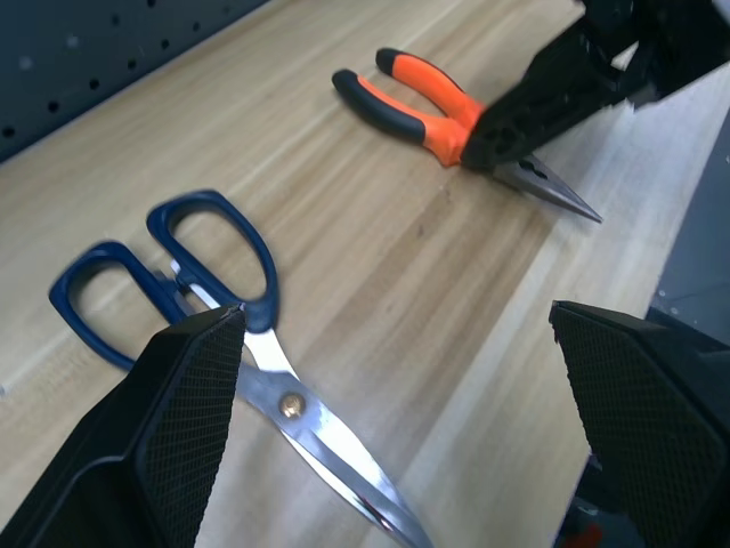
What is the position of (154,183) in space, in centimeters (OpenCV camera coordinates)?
(-10.3, -4.6, 21.9)

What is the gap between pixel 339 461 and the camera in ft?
0.521

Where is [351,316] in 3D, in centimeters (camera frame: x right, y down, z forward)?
(-0.6, 1.7, 19.2)

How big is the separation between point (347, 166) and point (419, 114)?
4.7cm

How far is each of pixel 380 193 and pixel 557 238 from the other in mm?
90

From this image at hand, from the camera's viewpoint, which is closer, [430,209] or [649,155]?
[430,209]

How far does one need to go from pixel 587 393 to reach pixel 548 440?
96mm

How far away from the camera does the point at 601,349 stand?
0.084 m

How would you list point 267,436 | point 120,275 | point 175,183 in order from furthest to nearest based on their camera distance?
point 175,183
point 120,275
point 267,436

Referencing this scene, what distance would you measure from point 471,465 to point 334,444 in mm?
52

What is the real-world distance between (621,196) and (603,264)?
48 mm

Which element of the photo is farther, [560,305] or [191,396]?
[560,305]

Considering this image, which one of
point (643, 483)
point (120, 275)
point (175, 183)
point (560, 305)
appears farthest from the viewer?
point (175, 183)

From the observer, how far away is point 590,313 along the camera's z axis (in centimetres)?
9.0

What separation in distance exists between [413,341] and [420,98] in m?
0.154

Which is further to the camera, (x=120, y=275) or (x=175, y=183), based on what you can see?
(x=175, y=183)

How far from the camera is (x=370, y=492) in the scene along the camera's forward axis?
155 mm

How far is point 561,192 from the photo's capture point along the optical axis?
0.716ft

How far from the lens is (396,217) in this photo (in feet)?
0.722

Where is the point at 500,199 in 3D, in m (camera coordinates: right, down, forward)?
(0.069, -0.040, 0.231)

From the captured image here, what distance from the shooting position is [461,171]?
23.8 centimetres

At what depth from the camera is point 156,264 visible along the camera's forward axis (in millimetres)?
197

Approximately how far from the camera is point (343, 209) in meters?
0.220
